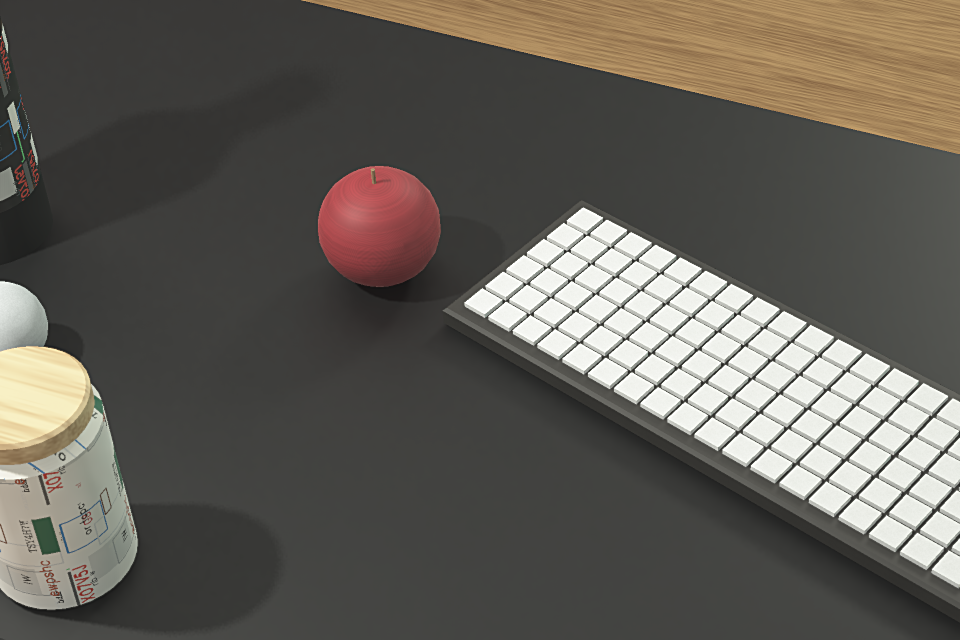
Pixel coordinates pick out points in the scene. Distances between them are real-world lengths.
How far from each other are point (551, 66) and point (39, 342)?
1.373 ft

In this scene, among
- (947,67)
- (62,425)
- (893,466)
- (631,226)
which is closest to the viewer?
(62,425)

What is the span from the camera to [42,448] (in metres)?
0.980

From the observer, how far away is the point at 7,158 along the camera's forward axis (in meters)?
1.224

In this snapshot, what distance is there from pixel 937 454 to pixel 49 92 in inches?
26.41

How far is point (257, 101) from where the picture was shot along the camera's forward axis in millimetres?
1378

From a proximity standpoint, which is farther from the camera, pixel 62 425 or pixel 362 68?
pixel 362 68

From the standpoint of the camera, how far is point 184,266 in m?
1.257

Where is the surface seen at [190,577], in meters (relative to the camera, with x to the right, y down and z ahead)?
(-0.155, 0.138, 1.074)

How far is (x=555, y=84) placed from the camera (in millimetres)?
1374

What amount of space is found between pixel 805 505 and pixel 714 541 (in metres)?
0.052

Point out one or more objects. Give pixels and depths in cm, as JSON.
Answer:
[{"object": "keyboard", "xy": [737, 391], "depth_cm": 113.3}]

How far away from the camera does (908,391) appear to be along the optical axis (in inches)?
44.19

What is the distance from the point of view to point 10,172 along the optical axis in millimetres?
1231

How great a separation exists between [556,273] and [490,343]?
6.4 cm

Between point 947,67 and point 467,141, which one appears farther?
point 947,67

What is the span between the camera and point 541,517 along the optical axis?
109.2 cm

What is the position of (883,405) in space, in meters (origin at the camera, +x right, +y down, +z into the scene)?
(0.224, 0.048, 1.115)
